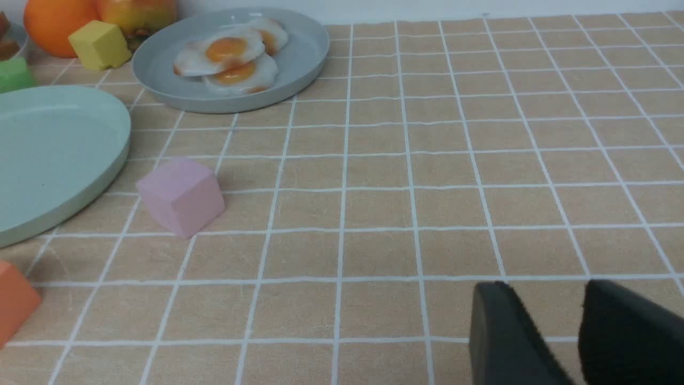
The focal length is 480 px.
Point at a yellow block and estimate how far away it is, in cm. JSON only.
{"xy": [98, 41], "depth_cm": 46.1}
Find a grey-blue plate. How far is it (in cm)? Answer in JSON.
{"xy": [181, 92], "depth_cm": 44.1}
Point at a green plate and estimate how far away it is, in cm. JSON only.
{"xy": [65, 122], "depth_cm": 41.3}
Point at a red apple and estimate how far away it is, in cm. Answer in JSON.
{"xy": [141, 16], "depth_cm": 48.0}
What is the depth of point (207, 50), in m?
0.45
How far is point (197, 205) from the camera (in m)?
0.31
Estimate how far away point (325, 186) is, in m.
0.35
